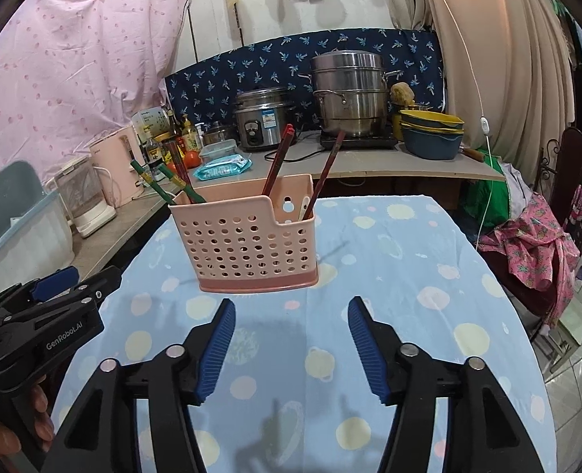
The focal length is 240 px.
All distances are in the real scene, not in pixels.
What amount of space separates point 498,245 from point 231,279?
937mm

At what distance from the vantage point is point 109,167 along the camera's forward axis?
1.936ft

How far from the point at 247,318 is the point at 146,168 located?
0.81 meters

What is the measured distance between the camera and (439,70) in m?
0.75

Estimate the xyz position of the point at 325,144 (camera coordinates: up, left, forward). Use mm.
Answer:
(325, -122, 810)

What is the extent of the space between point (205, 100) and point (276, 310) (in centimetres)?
123.9

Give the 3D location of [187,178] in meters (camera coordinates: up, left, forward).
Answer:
(0.084, 0.148, 0.318)

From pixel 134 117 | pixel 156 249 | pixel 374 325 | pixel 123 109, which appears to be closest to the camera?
pixel 374 325

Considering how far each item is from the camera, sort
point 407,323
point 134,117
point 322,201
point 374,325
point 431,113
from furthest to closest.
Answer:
1. point 134,117
2. point 431,113
3. point 322,201
4. point 407,323
5. point 374,325

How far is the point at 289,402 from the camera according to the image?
205 mm

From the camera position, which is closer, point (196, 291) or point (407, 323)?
point (407, 323)

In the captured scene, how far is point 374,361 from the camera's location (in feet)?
0.24

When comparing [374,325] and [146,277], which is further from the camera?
[146,277]

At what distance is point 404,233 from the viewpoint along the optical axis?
412 mm

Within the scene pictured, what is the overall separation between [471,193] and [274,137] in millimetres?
807

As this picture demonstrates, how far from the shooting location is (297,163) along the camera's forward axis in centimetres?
75.5

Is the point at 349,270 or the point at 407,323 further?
the point at 349,270

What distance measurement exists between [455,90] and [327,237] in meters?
1.00

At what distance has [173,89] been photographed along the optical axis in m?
1.06

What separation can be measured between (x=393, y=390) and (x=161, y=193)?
1.013 ft

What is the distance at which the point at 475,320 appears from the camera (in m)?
0.23

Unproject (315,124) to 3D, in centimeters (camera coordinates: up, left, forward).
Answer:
(57.3, -12.6, 114.5)

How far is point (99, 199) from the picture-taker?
579mm
